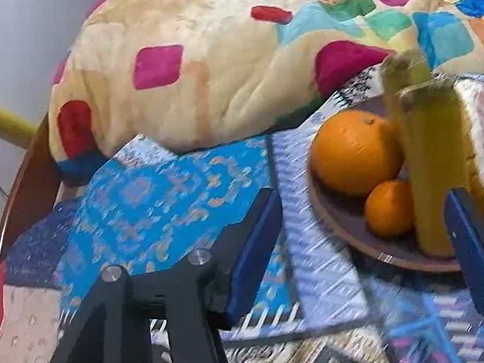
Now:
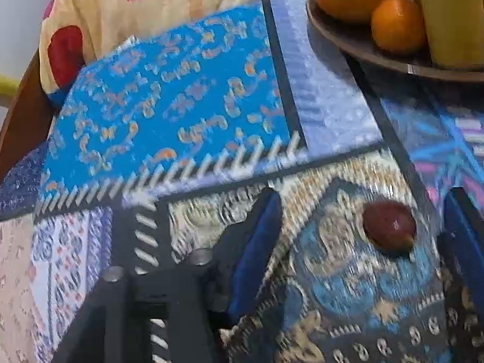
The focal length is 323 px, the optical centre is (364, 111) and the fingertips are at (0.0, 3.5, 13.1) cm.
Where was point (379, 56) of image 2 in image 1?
[370, 236]
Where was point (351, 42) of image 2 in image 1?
[346, 218]
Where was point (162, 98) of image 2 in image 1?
[175, 242]
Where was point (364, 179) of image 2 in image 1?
[350, 350]
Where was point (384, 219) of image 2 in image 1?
out of view
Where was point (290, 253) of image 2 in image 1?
out of view
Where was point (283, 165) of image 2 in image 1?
[284, 331]
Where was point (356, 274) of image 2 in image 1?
out of view
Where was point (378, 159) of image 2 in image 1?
[362, 334]
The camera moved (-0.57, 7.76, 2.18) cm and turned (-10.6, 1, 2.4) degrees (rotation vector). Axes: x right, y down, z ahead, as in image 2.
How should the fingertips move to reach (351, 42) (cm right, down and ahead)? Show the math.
Match in image 1: (346, 218)
Lens distortion: small
Without the rotation = (346, 218) rotated by (10.6, -1, -2.4) degrees = (344, 156)
Shift in y = 156 - 42 = 114 px
Pixels from centre = 156 - 111 = 45 px
Depth = (focal length × move down - pixels from centre × move ahead) / shift = (323 × 7.76 - 45 × 2.18) / 114 = (2506.48 - 98.1) / 114 = 2408.38 / 114 = 21.1 cm
Right of the camera = (x - centre x) × depth / focal length = (351 - 364) × 21.1 / 323 = -0.8 cm
Down from the camera = (y - centre y) × depth / focal length = (42 - 111) × 21.1 / 323 = -4.5 cm
Offset = (right, down, depth) - fingertips = (-0.8, -4.5, 21.1) - (0.0, 3.5, 13.1) = (-0.8, -8.0, 8.0) cm
Would the fingertips close on that exact spot? no
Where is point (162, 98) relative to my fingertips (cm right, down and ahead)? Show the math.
Match in image 1: (175, 242)
Lens distortion: too large to triangulate
Estimated depth ≈ 18.9 cm
Right of the camera ≈ -13.7 cm
Down from the camera ≈ -0.9 cm
Offset = (right, down, depth) - fingertips = (-13.7, -0.9, 18.9) - (0.0, 3.5, 13.1) = (-13.7, -4.4, 5.8) cm
Would the fingertips close on that exact spot? no
